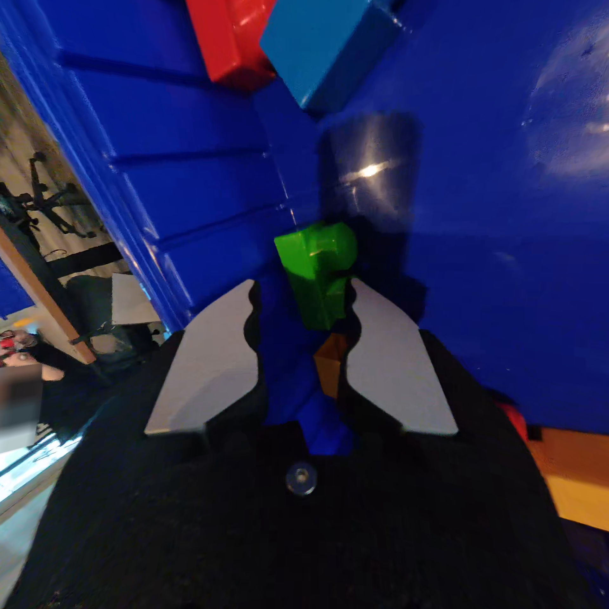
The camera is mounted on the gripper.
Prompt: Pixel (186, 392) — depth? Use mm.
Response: Its depth is about 72 mm.

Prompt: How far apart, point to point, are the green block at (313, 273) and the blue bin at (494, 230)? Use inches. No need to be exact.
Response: Best guess: 3 in.

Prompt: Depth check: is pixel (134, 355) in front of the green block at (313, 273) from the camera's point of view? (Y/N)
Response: N

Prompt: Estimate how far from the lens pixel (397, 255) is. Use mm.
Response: It's 146 mm away.

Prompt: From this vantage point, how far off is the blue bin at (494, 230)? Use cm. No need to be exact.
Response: Close to 12 cm.

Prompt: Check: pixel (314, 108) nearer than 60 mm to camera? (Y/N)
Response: N

